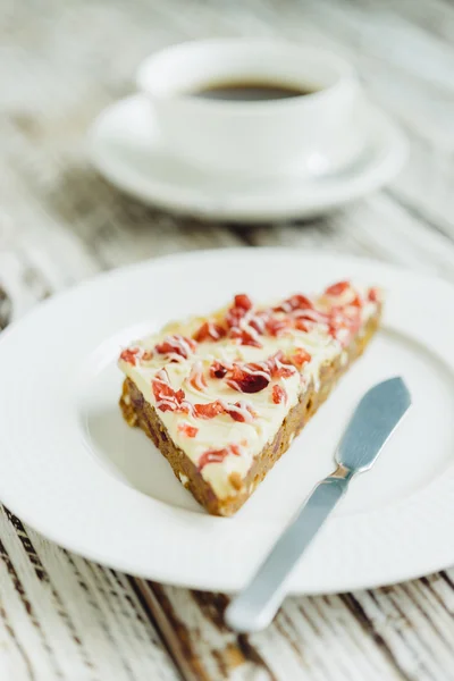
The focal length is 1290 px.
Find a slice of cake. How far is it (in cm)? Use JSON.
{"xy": [242, 384], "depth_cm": 47.7}
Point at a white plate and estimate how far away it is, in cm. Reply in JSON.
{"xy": [221, 194], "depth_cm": 64.0}
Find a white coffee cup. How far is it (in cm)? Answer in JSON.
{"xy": [260, 120], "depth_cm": 63.0}
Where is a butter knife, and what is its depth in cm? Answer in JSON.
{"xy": [320, 503], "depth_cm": 44.0}
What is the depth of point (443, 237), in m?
0.66
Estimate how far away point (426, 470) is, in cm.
46.8
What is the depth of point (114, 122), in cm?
72.2
